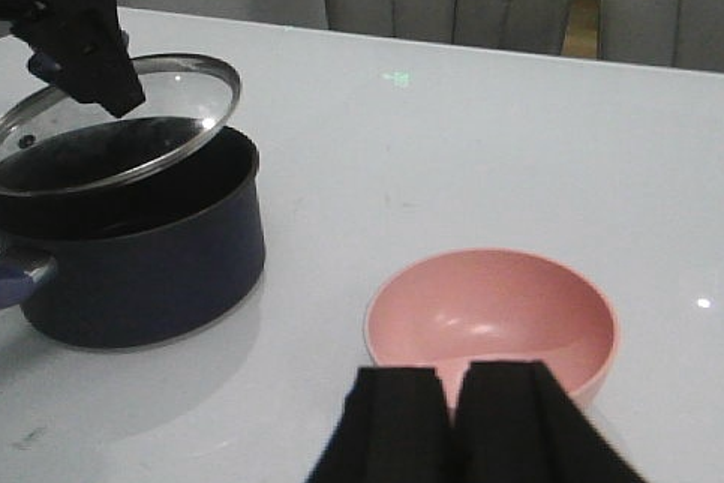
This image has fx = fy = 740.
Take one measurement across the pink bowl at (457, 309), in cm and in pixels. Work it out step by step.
Actual size ≈ 13.1 cm
Opposite edges: (364, 328), (616, 328)
Apparent size = 616 − 364 = 252 px
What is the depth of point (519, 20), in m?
1.34
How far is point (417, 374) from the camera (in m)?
0.10
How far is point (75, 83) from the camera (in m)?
0.42
